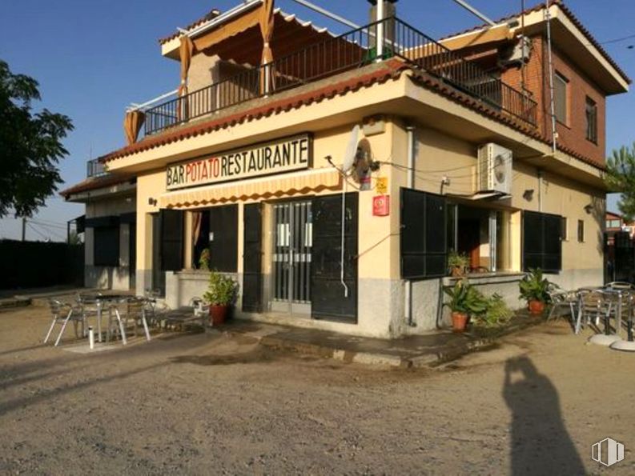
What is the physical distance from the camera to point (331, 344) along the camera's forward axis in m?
8.42

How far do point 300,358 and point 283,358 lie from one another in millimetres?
254

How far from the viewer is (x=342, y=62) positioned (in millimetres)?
14336

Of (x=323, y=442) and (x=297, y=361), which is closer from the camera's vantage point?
(x=323, y=442)

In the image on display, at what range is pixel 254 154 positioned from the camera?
1102cm

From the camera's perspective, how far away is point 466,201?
11172 millimetres

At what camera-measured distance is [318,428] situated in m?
4.83

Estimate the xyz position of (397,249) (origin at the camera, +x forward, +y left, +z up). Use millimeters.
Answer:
(9000, -1337, -187)

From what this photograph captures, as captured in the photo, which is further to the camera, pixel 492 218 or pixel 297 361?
pixel 492 218

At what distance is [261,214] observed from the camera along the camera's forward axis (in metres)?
11.0

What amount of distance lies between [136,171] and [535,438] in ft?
41.9

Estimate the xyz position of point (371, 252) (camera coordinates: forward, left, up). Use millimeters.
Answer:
(9117, -921, -244)

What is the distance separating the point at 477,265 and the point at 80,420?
33.5 feet

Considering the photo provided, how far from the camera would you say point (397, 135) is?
8.99 metres

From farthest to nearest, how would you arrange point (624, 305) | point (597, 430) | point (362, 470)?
point (624, 305) > point (597, 430) > point (362, 470)

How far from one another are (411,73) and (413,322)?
4105 mm

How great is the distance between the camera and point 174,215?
521 inches

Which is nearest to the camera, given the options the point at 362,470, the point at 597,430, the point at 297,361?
the point at 362,470

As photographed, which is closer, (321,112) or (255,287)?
(321,112)

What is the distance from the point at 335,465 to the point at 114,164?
39.7ft

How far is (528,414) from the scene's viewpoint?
5168mm

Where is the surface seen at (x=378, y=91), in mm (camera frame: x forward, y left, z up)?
(8172, -923, 2221)

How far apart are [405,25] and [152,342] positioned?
6943 mm
